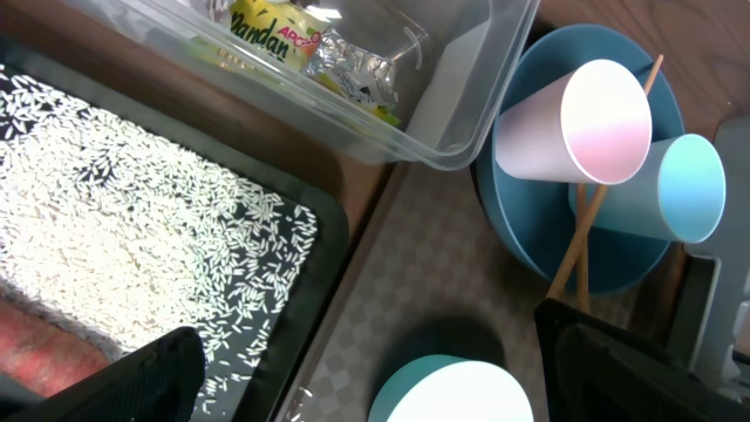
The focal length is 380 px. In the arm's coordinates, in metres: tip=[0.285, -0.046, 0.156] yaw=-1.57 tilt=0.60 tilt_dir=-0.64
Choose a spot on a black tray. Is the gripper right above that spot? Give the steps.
Black tray: pixel (334, 253)
Spot straight below the gripper: (279, 266)
Gap right in the image ~ 0.036 m
Gap up in the image ~ 0.008 m
Image right, in the arm's axes = (cos(yaw), sin(yaw)) = (cos(-1.57), sin(-1.57)) = (0.001, -1.000)
Image up, in the arm's axes = (-sin(yaw), cos(yaw)) = (1.000, 0.001)
Move = gap right * image right + gap up * image up = 0.036 * (0.001, -1.000) + 0.008 * (1.000, 0.001) = (0.008, -0.036) m
New position = tip + move = (0.285, -0.046) + (0.008, -0.036) = (0.293, -0.082) m
Length of the move = sqrt(0.008**2 + (-0.036)**2) = 0.037 m
Lined up (within 0.02 m)? 0.037 >= 0.02, so no
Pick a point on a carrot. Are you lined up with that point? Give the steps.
Carrot: pixel (48, 351)
Spot straight below the gripper: (279, 266)
Gap right in the image ~ -0.113 m
Gap up in the image ~ -0.035 m
Image right, in the arm's axes = (cos(yaw), sin(yaw)) = (cos(-1.57), sin(-1.57)) = (0.001, -1.000)
Image up, in the arm's axes = (-sin(yaw), cos(yaw)) = (1.000, 0.001)
Move = gap right * image right + gap up * image up = -0.113 * (0.001, -1.000) + (-0.035) * (1.000, 0.001) = (-0.035, 0.113) m
New position = tip + move = (0.285, -0.046) + (-0.035, 0.113) = (0.250, 0.067) m
Length of the move = sqrt((-0.035)**2 + 0.113**2) = 0.118 m
Lined up (within 0.02 m)? 0.118 >= 0.02, so no
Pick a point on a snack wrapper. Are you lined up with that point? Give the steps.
Snack wrapper: pixel (281, 42)
Spot straight below the gripper: (279, 266)
Gap right in the image ~ -0.003 m
Gap up in the image ~ 0.140 m
Image right, in the arm's axes = (cos(yaw), sin(yaw)) = (cos(-1.57), sin(-1.57)) = (0.001, -1.000)
Image up, in the arm's axes = (-sin(yaw), cos(yaw)) = (1.000, 0.001)
Move = gap right * image right + gap up * image up = -0.003 * (0.001, -1.000) + 0.140 * (1.000, 0.001) = (0.140, 0.003) m
New position = tip + move = (0.285, -0.046) + (0.140, 0.003) = (0.425, -0.043) m
Length of the move = sqrt(0.140**2 + 0.003**2) = 0.140 m
Lined up (within 0.02 m)? 0.140 >= 0.02, so no
